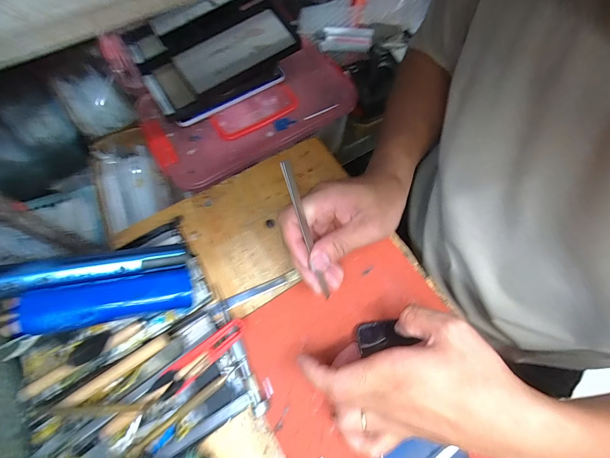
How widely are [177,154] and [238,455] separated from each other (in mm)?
368

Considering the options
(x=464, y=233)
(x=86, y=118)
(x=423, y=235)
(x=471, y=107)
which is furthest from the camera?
(x=86, y=118)

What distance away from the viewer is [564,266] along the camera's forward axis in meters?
0.26

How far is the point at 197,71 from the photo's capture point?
414 mm

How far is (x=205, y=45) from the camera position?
0.42 m

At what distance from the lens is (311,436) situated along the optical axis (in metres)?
0.25

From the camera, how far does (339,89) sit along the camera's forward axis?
0.46 m

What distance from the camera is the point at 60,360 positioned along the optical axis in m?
0.27

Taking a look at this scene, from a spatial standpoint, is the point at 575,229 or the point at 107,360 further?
the point at 107,360

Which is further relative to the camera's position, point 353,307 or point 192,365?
point 353,307

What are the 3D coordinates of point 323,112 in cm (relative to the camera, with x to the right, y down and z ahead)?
(2.8, -17.8, 44.2)

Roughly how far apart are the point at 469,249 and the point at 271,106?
339 millimetres

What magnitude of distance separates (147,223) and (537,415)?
0.39 m

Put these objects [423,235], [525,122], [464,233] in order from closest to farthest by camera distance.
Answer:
[525,122], [464,233], [423,235]

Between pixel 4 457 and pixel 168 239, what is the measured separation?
206 millimetres

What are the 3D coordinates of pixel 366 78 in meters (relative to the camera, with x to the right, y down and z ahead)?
(0.119, -0.291, 0.562)

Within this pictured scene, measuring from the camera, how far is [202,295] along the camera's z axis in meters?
0.31

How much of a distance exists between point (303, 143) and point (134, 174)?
0.29 m

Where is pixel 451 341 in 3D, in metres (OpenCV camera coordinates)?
(0.107, 0.082, 0.212)

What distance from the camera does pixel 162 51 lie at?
0.42 metres

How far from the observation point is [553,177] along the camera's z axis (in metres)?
0.23

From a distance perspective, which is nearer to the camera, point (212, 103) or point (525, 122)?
point (525, 122)

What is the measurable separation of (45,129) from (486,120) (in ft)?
2.19
